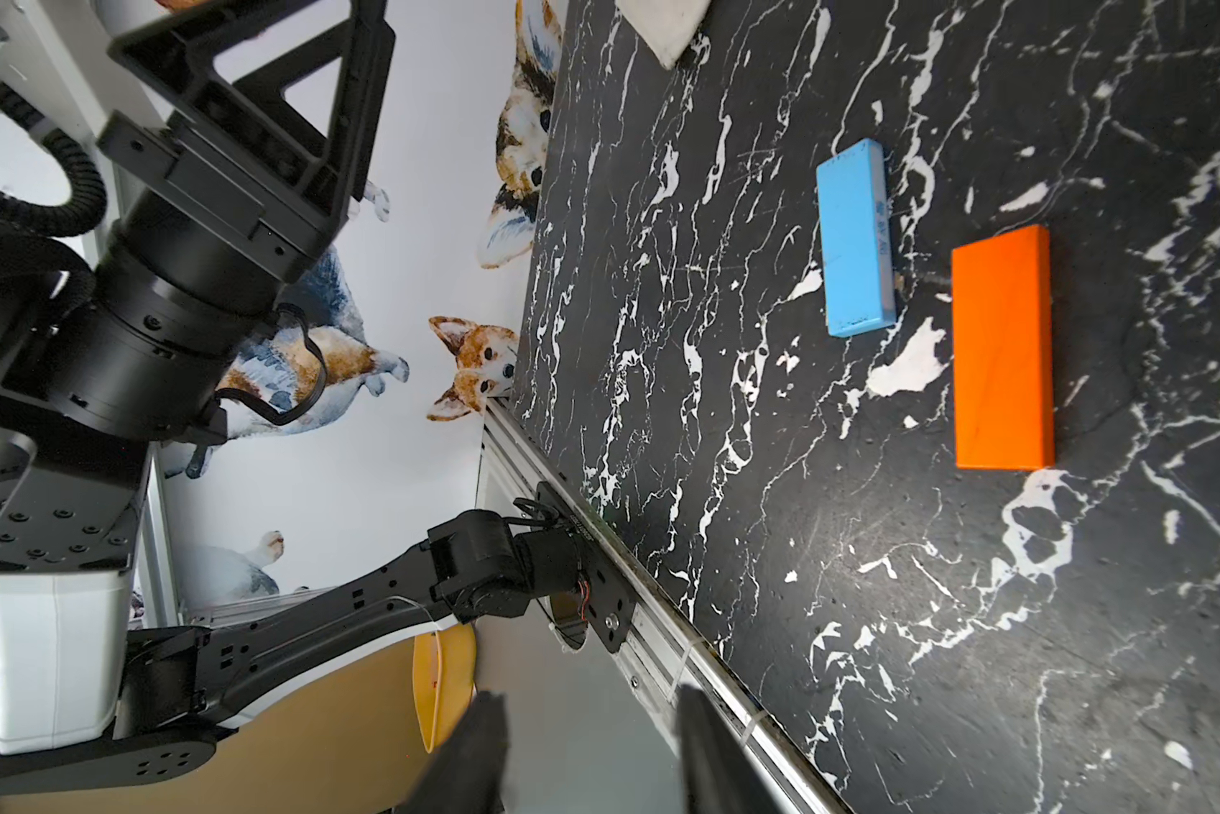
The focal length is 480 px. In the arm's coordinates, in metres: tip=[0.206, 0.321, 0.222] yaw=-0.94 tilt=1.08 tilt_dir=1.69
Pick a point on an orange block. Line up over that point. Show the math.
Orange block: pixel (1002, 303)
Spot straight below the gripper: (1018, 563)
Gap right in the picture ≈ -0.001 m
Gap up in the picture ≈ 0.100 m
Picture right, in the arm's axes = (cos(yaw), sin(yaw)) = (cos(-0.94), sin(-0.94)) = (0.590, -0.808)
Picture up, in the arm's axes = (-sin(yaw), cos(yaw)) = (0.808, 0.590)
Move = gap right × picture right + gap up × picture up = -0.001 × (0.590, -0.808) + 0.100 × (0.808, 0.590) = (0.080, 0.060) m
Goal = tip + move = (0.206, 0.321) + (0.080, 0.060) = (0.286, 0.381) m
Length of the move = √(0.080² + 0.060²) = 0.100 m
Lined up before moving (within 0.02 m)? 0.100 ≥ 0.02, so no
